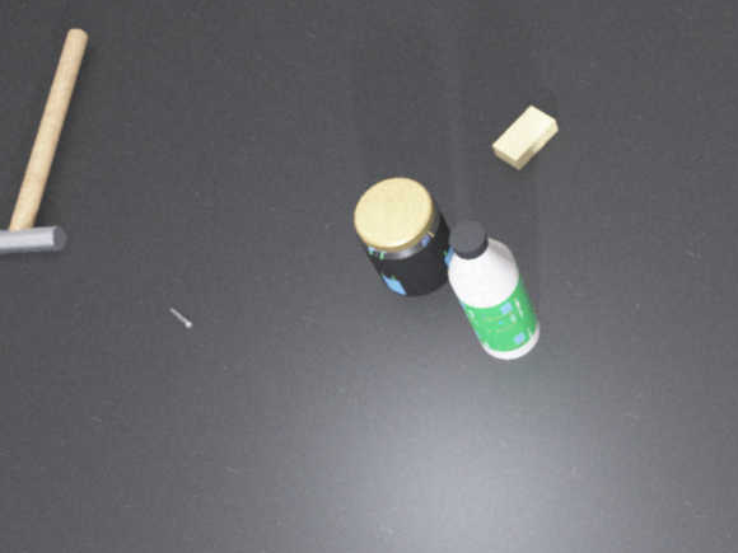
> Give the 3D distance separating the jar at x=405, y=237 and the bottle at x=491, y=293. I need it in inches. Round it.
5 inches
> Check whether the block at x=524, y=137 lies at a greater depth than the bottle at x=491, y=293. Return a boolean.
True
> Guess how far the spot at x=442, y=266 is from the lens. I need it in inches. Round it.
45 inches
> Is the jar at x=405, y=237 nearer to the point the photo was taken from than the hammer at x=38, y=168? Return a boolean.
True
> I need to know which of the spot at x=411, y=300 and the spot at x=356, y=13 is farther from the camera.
The spot at x=356, y=13
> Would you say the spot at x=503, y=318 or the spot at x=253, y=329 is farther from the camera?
The spot at x=253, y=329
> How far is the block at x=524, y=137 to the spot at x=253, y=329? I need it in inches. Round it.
13 inches
